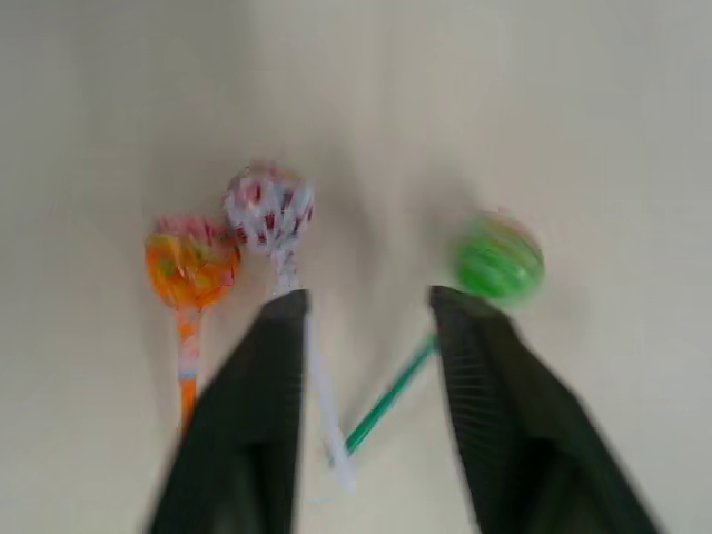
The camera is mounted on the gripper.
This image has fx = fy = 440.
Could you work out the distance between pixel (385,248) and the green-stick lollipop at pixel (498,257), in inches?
Looks like 1.4 in.
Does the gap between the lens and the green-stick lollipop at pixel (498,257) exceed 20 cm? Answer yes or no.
no
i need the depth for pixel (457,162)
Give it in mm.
That's 140 mm.
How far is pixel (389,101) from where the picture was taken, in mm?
That's 138 mm.
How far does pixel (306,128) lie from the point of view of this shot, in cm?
The camera is 13.4 cm from pixel (306,128).
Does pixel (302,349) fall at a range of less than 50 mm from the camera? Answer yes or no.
no
